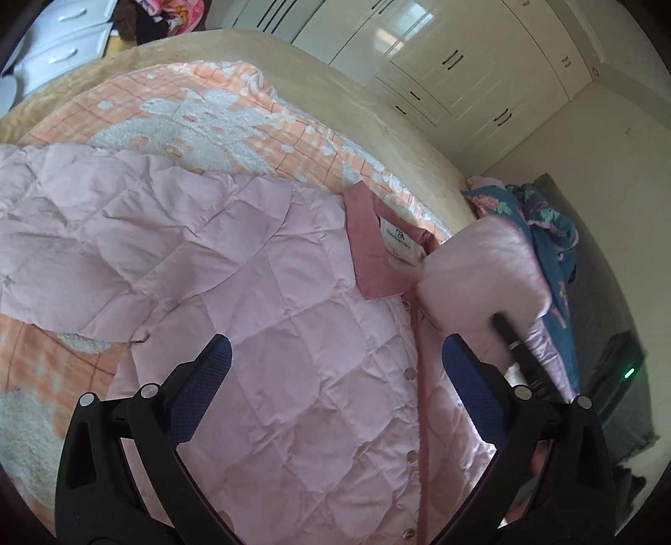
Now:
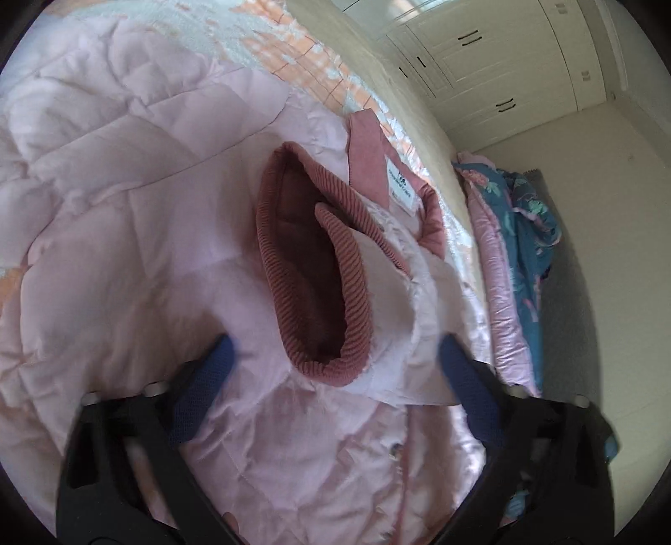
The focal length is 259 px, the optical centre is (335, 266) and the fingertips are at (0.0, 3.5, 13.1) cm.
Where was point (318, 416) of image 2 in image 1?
[339, 427]
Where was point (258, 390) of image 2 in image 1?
[295, 408]
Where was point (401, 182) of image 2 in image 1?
[399, 237]
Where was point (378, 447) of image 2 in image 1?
[392, 452]
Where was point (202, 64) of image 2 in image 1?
[221, 185]
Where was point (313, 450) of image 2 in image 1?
[335, 449]
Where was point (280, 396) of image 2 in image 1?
[310, 412]
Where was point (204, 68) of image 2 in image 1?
[224, 188]
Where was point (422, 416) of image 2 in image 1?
[436, 428]
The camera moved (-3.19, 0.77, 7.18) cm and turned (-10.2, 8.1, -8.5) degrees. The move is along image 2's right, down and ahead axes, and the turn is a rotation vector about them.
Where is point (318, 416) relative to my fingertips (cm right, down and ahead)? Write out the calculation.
Match in image 1: (339, 427)
Lens distortion: too large to triangulate
Estimated depth ≈ 13.5 cm
Right of the camera ≈ -1.0 cm
Down from the camera ≈ 8.9 cm
Offset = (right, down, depth) − fingertips = (-1.0, 8.9, 13.5) − (0.0, 3.5, 13.1) = (-1.0, 5.4, 0.4) cm
Between the fingers? no
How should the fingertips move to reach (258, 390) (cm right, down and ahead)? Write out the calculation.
Match in image 1: (295, 408)
Lens distortion: too large to triangulate
Estimated depth ≈ 11.2 cm
Right of the camera ≈ -3.7 cm
Down from the camera ≈ 6.0 cm
Offset = (right, down, depth) − fingertips = (-3.7, 6.0, 11.2) − (0.0, 3.5, 13.1) = (-3.7, 2.5, -1.9) cm
Between the fingers? no
